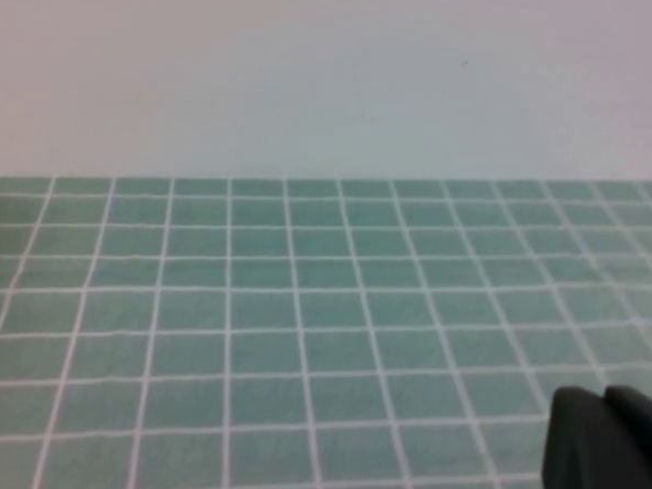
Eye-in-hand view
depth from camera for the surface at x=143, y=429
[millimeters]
342 millimeters

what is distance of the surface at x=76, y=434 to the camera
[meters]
0.336 meters

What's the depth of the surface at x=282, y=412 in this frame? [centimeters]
36.0 centimeters

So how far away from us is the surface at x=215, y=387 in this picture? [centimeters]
36.8 centimeters

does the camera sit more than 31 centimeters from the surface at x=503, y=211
yes

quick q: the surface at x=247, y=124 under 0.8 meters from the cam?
yes

